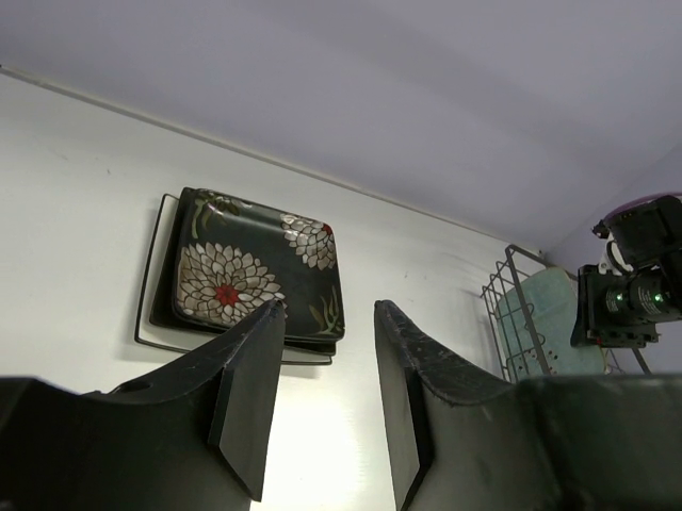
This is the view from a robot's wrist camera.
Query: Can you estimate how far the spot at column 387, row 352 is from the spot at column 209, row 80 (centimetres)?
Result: 64.3
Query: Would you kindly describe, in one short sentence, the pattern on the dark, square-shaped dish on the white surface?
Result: It has large pale flowers, one with a red center, and green leaves on a dark background.
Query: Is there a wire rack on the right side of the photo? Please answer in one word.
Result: Yes
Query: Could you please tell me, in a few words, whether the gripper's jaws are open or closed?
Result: Open, with a gap between them
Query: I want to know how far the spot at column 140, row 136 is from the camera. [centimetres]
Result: 59.9
